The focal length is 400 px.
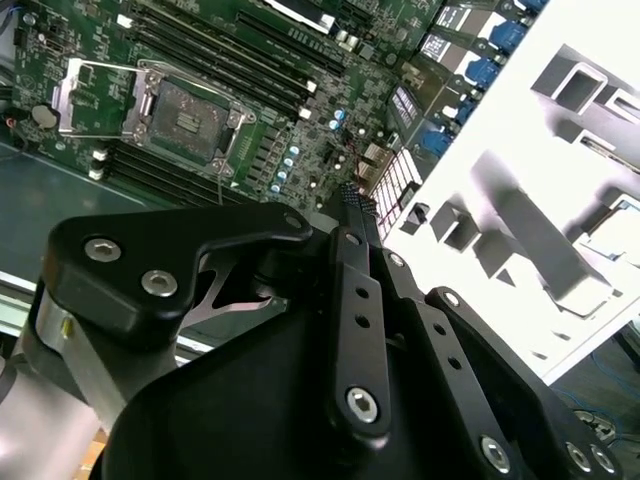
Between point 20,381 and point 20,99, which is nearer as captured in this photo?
point 20,99

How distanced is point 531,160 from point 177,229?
0.365 metres

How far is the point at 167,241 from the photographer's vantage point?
8.4cm

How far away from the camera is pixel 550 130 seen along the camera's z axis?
0.349 metres

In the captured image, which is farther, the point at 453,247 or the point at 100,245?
the point at 453,247

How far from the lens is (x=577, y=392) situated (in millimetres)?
1768

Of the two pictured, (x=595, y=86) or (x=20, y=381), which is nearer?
(x=595, y=86)

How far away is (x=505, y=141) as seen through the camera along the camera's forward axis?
0.356 m

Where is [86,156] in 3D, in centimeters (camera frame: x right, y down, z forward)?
(-21.3, -7.5, 36.2)

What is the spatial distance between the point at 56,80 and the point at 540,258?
423 mm

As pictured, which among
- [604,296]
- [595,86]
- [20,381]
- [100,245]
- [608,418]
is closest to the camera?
[100,245]

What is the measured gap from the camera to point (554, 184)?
1.233 feet

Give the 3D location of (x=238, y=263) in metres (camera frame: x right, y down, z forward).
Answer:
(-0.020, 0.006, 0.102)

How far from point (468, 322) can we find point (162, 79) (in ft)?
1.018

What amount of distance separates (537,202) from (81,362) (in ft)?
1.351

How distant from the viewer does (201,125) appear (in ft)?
1.116

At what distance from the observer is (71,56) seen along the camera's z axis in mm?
317

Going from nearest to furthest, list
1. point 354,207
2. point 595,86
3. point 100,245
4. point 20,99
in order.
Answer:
point 100,245, point 354,207, point 595,86, point 20,99

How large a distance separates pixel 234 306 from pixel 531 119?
0.342 metres

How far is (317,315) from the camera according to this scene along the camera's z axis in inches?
3.54

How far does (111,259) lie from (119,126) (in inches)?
12.66

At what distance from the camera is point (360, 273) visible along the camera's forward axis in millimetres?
100

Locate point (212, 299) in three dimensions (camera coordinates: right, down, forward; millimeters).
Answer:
(-26, 15, 99)
